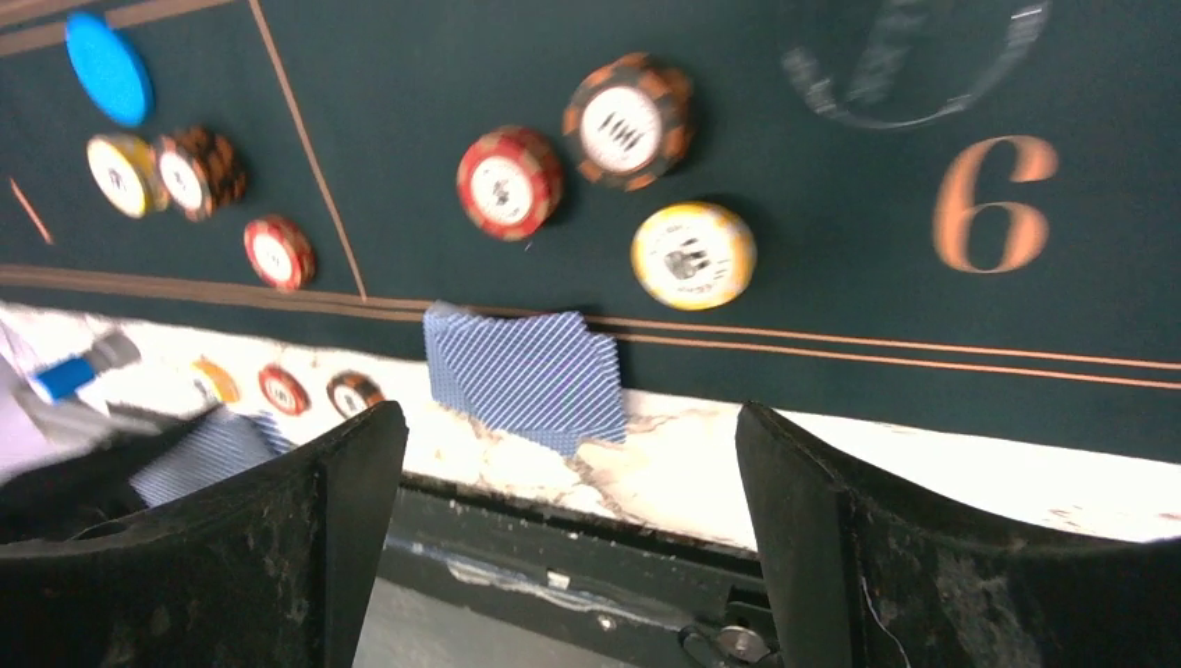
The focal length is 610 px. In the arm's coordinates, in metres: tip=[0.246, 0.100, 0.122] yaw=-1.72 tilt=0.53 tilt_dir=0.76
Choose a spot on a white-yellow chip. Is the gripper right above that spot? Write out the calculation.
White-yellow chip: at (695, 242)
Going straight down, the gripper lands at: (683, 269)
Gap right in the picture ≈ 0.003 m
Gap up in the picture ≈ 0.011 m
Picture right, in the arm's axes = (cos(yaw), sin(yaw)) = (cos(-1.72), sin(-1.72)) = (-0.149, -0.989)
Picture up, in the arm's axes = (-sin(yaw), cos(yaw)) = (0.989, -0.149)
Move = gap right · picture right + gap up · picture up = 0.003 · (-0.149, -0.989) + 0.011 · (0.989, -0.149) = (0.010, -0.005) m
Target = tip + move = (0.246, 0.100) + (0.010, -0.005) = (0.256, 0.095) m
Distance to move = √(0.010² + (-0.005)²) = 0.011 m
Lined up (within 0.02 m)? 0.011 < 0.02, so yes
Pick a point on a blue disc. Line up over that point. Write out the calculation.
Blue disc: at (105, 59)
Going straight down, the gripper lands at: (683, 269)
Gap right in the picture ≈ -0.313 m
Gap up in the picture ≈ 0.057 m
Picture right, in the arm's axes = (cos(yaw), sin(yaw)) = (cos(-1.72), sin(-1.72)) = (-0.149, -0.989)
Picture up, in the arm's axes = (-sin(yaw), cos(yaw)) = (0.989, -0.149)
Move = gap right · picture right + gap up · picture up = -0.313 · (-0.149, -0.989) + 0.057 · (0.989, -0.149) = (0.103, 0.301) m
Target = tip + move = (0.246, 0.100) + (0.103, 0.301) = (0.349, 0.401) m
Distance to move = √(0.103² + 0.301²) = 0.318 m
Lined up already (within 0.02 m)? 0.318 ≥ 0.02, so no
